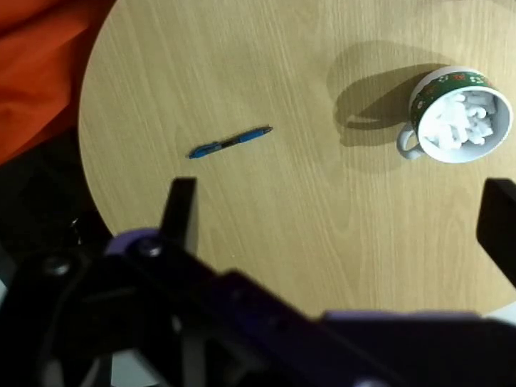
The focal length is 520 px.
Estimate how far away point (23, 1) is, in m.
0.646
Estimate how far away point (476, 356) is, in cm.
8.6
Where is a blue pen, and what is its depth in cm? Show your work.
Pixel: (252, 134)
Edge pixels: (188, 155), (271, 127)
Apparent span = √((271 - 188)² + (155 - 127)²) = 88 px
Physical span ≈ 14.1 cm
Depth = focal length · physical span / apparent span = 520 · 14.1 / 88 = 83.3 cm
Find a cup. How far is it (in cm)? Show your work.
Pixel: (448, 81)
Edge pixels: (409, 104), (507, 134)
Apparent span = √((507 - 409)² + (134 - 104)²) = 102 px
Physical span ≈ 13.3 cm
Depth = focal length · physical span / apparent span = 520 · 13.3 / 102 = 67.8 cm
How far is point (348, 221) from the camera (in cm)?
91.6
